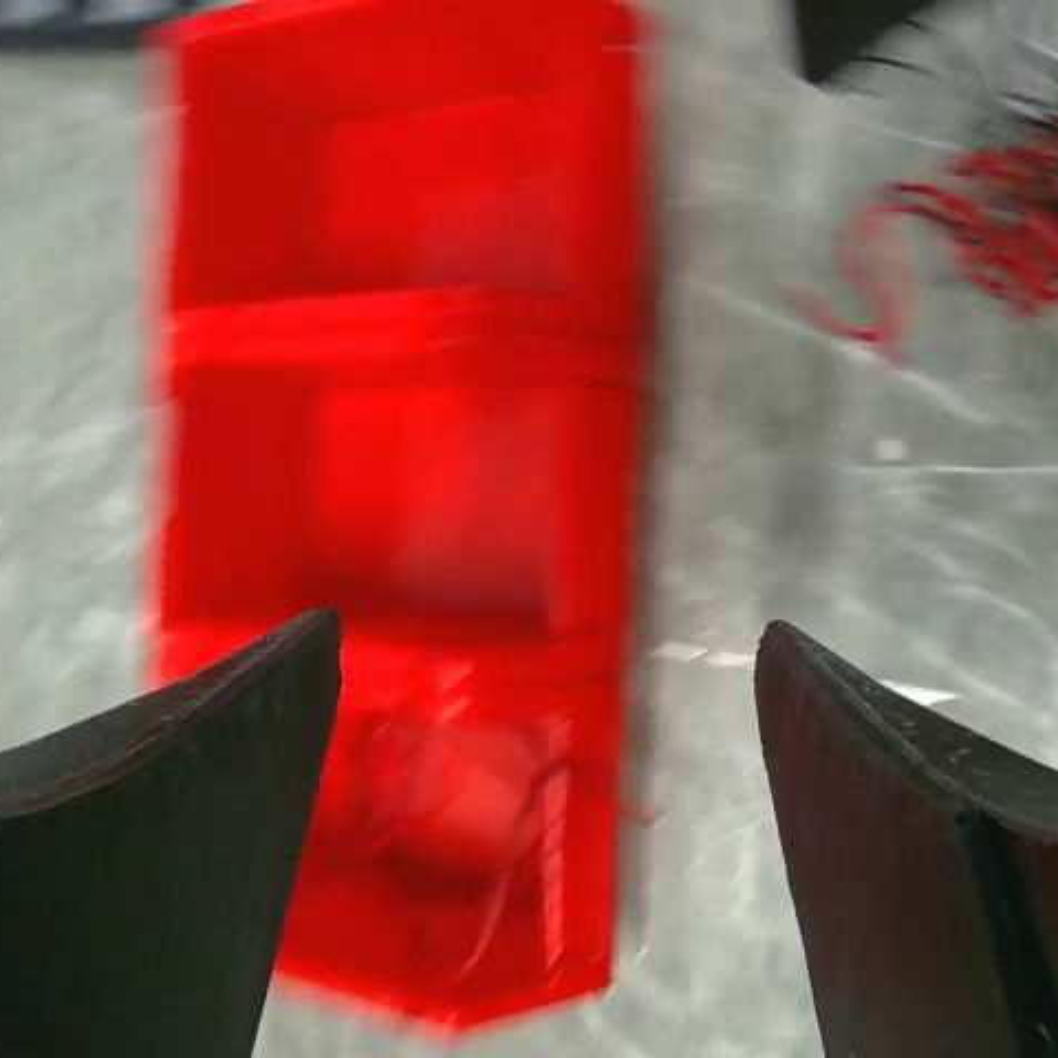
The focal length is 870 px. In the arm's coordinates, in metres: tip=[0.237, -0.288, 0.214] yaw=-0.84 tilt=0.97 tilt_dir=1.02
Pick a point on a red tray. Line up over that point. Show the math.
Red tray: at (404, 364)
Going straight down, the gripper lands at: (762, 597)
Offset right in the picture ≈ -0.121 m
Offset up in the picture ≈ 0.084 m
Picture right, in the arm's axes = (cos(yaw), sin(yaw)) = (cos(-0.84), sin(-0.84)) = (0.667, -0.745)
Picture up, in the arm's axes = (-sin(yaw), cos(yaw)) = (0.745, 0.667)
Move = offset right · picture right + offset up · picture up = -0.121 · (0.667, -0.745) + 0.084 · (0.745, 0.667) = (-0.018, 0.146) m
Target = tip + move = (0.237, -0.288) + (-0.018, 0.146) = (0.219, -0.142) m
Length of the move = √((-0.018)² + 0.146²) = 0.147 m
Lined up before the move (within 0.02 m)? 0.147 ≥ 0.02, so no
